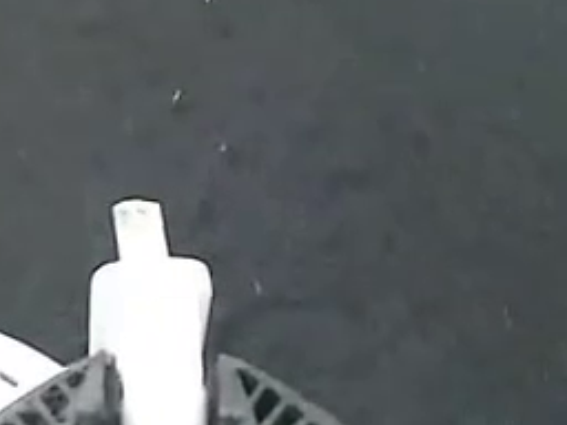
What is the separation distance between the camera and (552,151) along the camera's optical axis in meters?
0.270

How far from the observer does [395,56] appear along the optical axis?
0.933ft

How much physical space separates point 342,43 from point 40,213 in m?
0.100

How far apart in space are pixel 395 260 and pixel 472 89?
6.2 centimetres

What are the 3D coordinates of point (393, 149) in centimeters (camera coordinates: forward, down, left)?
(26.5, -1.7, -2.9)

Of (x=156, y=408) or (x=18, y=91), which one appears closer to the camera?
(x=156, y=408)

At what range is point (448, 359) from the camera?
23.1cm

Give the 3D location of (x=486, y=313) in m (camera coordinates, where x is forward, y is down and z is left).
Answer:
(0.239, 0.024, -0.047)

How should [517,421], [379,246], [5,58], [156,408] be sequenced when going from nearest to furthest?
[156,408] → [517,421] → [379,246] → [5,58]

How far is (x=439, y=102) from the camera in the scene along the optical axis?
0.276 m

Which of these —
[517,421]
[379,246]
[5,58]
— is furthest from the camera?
[5,58]

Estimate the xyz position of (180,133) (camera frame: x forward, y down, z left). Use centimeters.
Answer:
(26.1, -2.1, 2.7)

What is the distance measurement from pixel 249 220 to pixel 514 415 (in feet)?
0.251

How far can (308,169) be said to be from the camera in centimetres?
25.9

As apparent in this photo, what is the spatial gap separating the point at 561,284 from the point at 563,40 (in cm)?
8.2

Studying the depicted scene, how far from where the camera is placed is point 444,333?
0.236m

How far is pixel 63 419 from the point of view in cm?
10.9

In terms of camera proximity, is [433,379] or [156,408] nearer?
[156,408]

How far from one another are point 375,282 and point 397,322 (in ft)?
0.037

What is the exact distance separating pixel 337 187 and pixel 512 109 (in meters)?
0.056

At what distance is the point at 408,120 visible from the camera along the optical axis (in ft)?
0.891

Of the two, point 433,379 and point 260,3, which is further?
point 260,3

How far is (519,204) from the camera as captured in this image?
259mm
